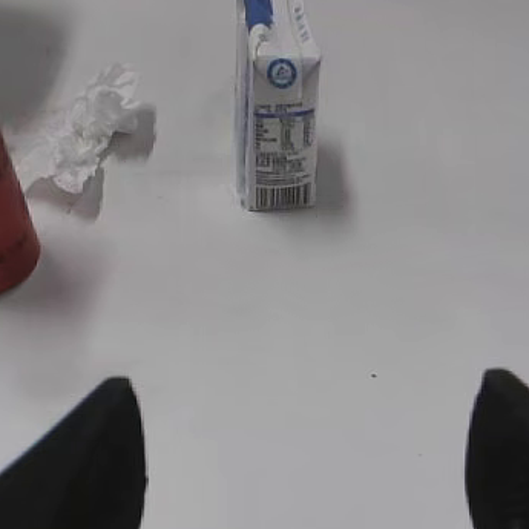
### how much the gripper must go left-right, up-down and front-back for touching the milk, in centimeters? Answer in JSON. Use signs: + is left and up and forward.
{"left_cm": 1.0, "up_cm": 2.0, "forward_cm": 26.3}

